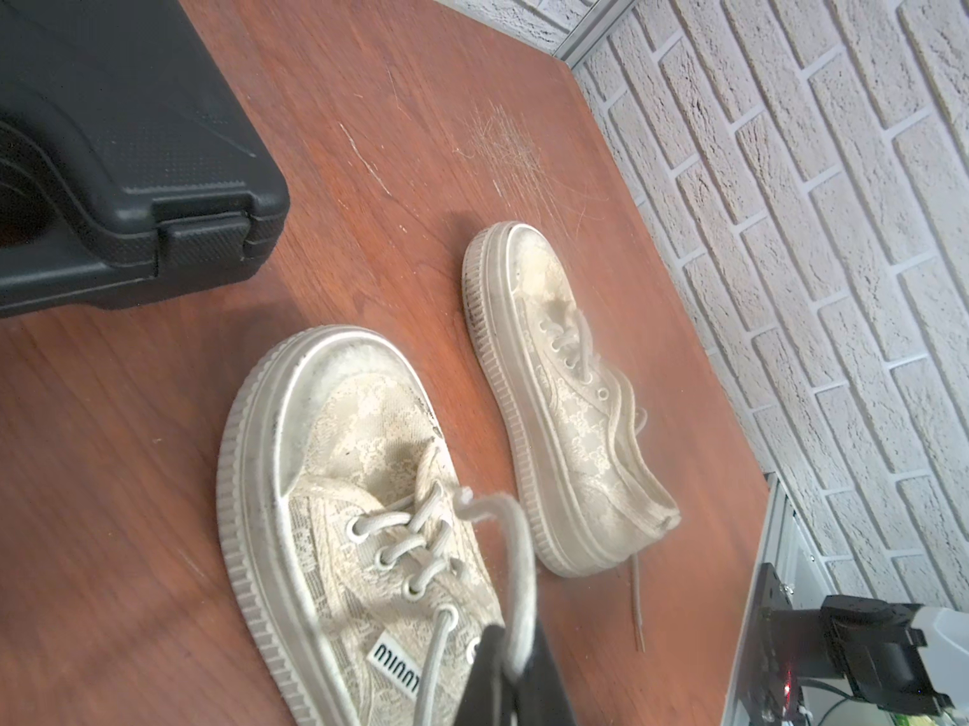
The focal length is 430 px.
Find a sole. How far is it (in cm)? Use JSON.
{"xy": [552, 507], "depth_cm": 28.0}
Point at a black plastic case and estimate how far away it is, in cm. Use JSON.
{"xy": [85, 136], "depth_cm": 13.2}
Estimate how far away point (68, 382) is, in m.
0.160
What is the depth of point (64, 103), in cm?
13.1
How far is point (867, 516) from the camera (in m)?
0.661
